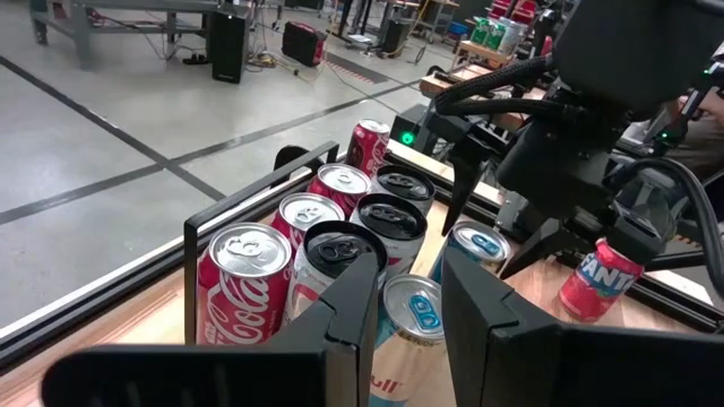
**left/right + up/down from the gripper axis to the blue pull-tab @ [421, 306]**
right: 2.6 cm / down: 8.4 cm

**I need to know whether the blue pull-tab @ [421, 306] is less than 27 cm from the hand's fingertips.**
yes

